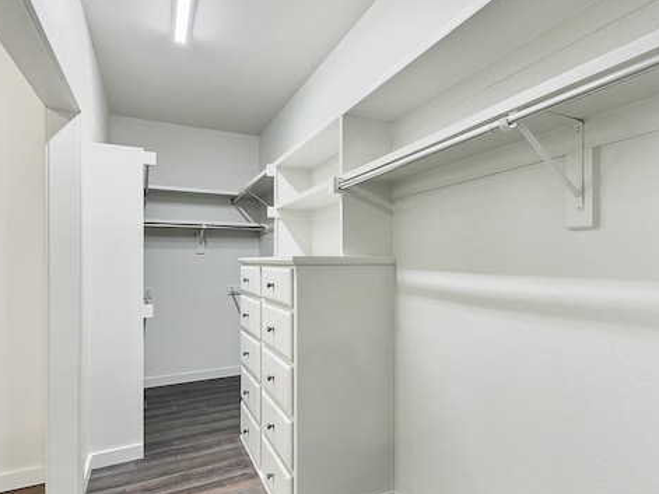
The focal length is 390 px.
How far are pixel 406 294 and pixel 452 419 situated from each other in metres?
0.59

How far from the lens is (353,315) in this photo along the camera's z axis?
1.86 metres

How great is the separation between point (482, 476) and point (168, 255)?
3548mm

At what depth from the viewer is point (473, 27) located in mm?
1166

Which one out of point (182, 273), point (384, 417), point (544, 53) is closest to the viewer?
point (544, 53)

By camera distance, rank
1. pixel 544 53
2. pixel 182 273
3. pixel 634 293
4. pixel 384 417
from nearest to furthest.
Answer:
pixel 634 293, pixel 544 53, pixel 384 417, pixel 182 273

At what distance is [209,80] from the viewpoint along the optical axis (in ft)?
10.5

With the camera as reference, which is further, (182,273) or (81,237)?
(182,273)

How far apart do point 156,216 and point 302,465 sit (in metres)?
3.12

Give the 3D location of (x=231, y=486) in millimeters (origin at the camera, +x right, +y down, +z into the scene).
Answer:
(-537, 1337, 2180)

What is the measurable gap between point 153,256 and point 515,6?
3.81m

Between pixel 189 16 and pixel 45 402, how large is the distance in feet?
7.22

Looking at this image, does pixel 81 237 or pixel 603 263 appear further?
pixel 81 237

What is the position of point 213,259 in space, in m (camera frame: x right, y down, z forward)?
(-1.21, 0.14, 4.25)

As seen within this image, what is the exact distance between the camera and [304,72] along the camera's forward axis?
3016 mm

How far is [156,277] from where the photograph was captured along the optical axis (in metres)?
4.04

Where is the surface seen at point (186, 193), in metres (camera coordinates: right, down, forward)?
(-1.43, -0.53, 4.14)

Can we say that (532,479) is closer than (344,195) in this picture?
Yes

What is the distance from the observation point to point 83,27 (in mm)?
2367

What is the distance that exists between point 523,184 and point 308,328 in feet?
3.51

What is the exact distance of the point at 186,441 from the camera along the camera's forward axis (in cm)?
275

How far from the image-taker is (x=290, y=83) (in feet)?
10.5

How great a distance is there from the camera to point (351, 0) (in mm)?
2219
